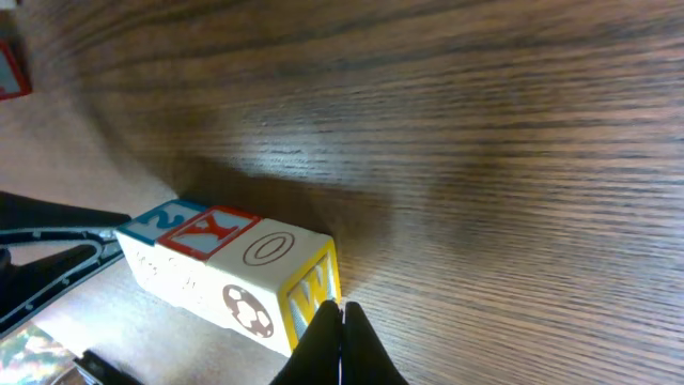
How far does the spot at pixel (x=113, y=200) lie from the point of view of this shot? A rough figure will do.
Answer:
In this image, the depth of the spot at pixel (x=113, y=200) is roughly 21 cm.
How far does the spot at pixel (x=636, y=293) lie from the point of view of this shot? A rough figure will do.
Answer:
In this image, the depth of the spot at pixel (x=636, y=293) is roughly 7 cm.
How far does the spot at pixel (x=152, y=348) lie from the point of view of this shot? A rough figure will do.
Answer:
In this image, the depth of the spot at pixel (x=152, y=348) is roughly 30 cm.
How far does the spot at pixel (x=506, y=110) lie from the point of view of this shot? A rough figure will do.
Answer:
In this image, the depth of the spot at pixel (x=506, y=110) is roughly 7 cm.
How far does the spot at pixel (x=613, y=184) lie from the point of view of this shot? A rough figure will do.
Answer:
In this image, the depth of the spot at pixel (x=613, y=184) is roughly 7 cm.
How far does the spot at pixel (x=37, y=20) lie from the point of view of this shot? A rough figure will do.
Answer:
In this image, the depth of the spot at pixel (x=37, y=20) is roughly 17 cm.
